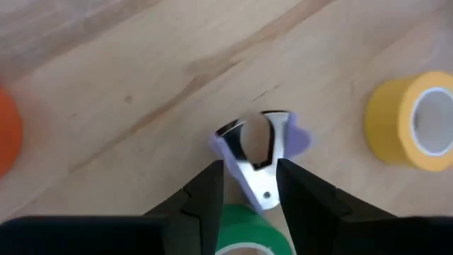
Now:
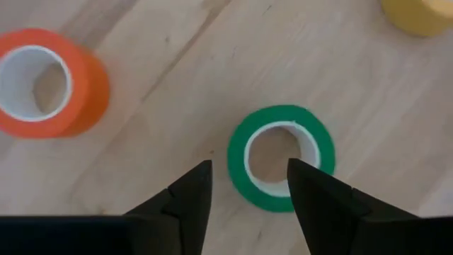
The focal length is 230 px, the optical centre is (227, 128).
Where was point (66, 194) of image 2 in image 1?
out of view
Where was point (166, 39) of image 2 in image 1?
[128, 98]
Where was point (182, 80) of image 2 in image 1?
[135, 156]
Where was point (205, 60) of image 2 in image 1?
[172, 138]
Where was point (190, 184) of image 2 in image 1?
on the gripper
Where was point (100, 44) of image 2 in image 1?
[26, 78]
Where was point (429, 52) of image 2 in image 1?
[390, 181]
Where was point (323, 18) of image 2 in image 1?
[312, 124]
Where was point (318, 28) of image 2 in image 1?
[304, 133]
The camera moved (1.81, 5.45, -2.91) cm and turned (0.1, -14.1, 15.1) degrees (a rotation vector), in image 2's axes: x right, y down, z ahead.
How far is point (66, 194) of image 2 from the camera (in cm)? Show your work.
Match in image 1: out of view, so can't triangulate
Depth ≈ 14.9 cm
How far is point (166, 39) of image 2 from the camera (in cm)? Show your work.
Match in image 1: (128, 98)
Lens distortion: small
With the camera's turn undone = (128, 98) rotated by (-0.1, 14.1, -15.1) degrees = (185, 118)
Parallax in y = 118 - 39 = 79 px
Pixels from centre = 118 - 128 = -10 px
Depth = (focal length * move down - pixels from centre * move ahead) / parallax = (230 * 5.45 - (-10) * (-2.91)) / 79 = (1253.5 - 29.1) / 79 = 1224.4 / 79 = 15.5 cm
